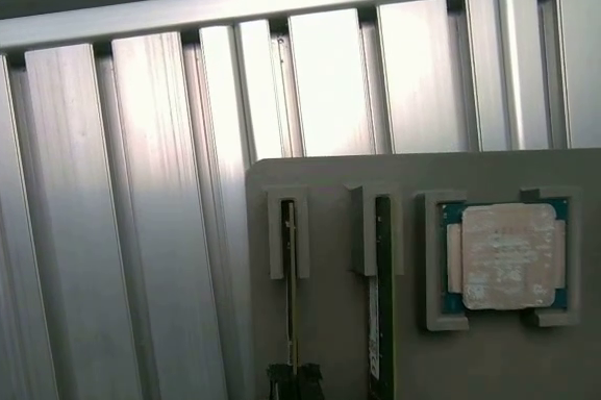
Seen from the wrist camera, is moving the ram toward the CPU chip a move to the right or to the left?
right
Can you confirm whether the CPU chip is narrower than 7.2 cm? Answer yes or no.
Yes.
